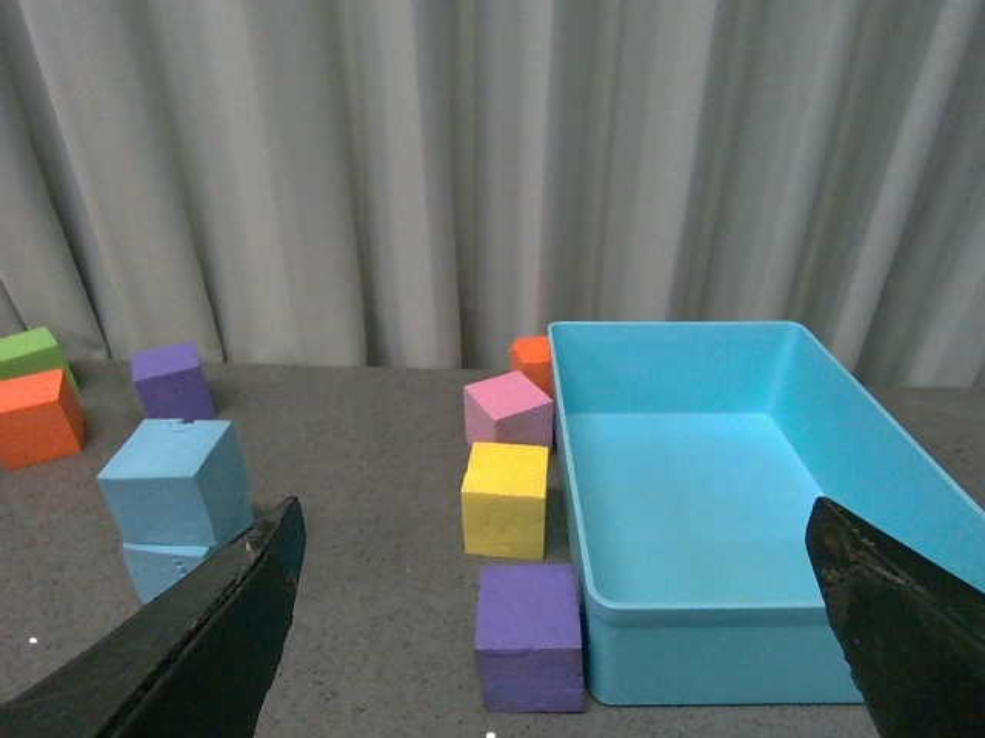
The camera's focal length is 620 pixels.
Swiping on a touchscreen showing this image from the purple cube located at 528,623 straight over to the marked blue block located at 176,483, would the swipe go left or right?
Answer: left
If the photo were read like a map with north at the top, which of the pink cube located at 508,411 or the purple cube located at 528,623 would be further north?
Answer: the pink cube
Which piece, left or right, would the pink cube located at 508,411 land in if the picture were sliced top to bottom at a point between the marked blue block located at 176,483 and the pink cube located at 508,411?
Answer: right
